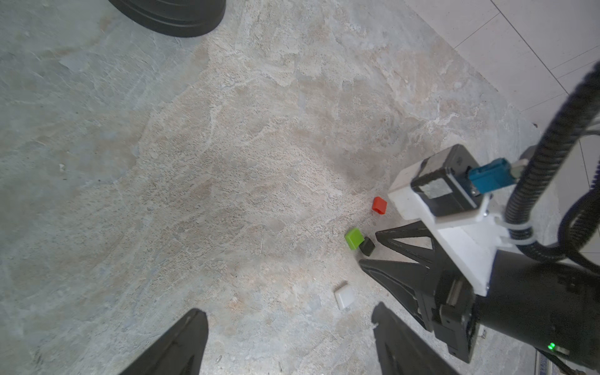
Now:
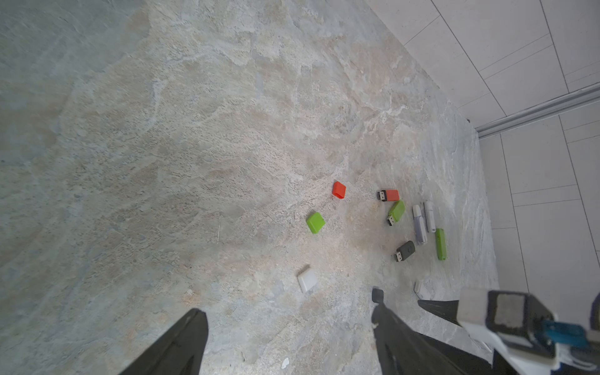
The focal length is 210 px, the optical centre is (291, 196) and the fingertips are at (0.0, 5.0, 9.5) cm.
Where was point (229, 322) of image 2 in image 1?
[269, 332]
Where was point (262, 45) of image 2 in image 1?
[306, 65]
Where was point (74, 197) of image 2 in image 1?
[147, 210]
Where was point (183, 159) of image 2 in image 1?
[232, 176]
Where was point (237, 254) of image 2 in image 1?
[277, 266]
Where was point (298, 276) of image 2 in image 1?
[336, 292]
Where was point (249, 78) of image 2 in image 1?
[293, 97]
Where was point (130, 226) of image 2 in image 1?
[188, 236]
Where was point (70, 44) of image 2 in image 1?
[148, 81]
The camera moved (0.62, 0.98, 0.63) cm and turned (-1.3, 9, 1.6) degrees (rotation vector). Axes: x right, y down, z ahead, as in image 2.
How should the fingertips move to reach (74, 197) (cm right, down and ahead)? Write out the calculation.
In image 1: (147, 210)
Lens distortion: small
Corrected for the turn = (147, 210) rotated by (1.3, -9, -1.6) degrees = (93, 212)
Parallax in x = 93 - 74 = 19 px
Pixels from centre = 93 - 291 = -198 px
Depth = (focal length * move right - pixels from centre * move ahead) / parallax = (210 * 0.62 - (-198) * 0.63) / 19 = (130.2 - (-124.74)) / 19 = 254.94 / 19 = 13.4 cm
Right of the camera = (x - centre x) * depth / focal length = (74 - 291) * 13.4 / 210 = -13.8 cm
Down from the camera = (y - centre y) * depth / focal length = (197 - 196) * 13.4 / 210 = 0.1 cm
From the fingertips = (right, down, depth) - fingertips = (-13.8, 0.1, 13.4) - (0.0, 5.0, 9.5) = (-13.8, -4.9, 3.9) cm
Between the fingers? no
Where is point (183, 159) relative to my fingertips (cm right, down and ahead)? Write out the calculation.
In image 1: (232, 176)
Lens distortion: small
Corrected for the turn = (232, 176) rotated by (1.3, -9, -1.6) degrees = (194, 172)
Parallax in y = 172 - 159 = 13 px
Pixels from centre = 172 - 196 = -24 px
Depth = (focal length * move down - pixels from centre * move ahead) / parallax = (210 * 0.98 - (-24) * 0.63) / 13 = (205.8 - (-15.12)) / 13 = 220.92 / 13 = 17.0 cm
Right of the camera: about -8.8 cm
Down from the camera: about -2.8 cm
From the fingertips = (right, down, depth) - fingertips = (-8.8, -2.8, 17.0) - (0.0, 5.0, 9.5) = (-8.8, -7.8, 7.5) cm
Between the fingers? no
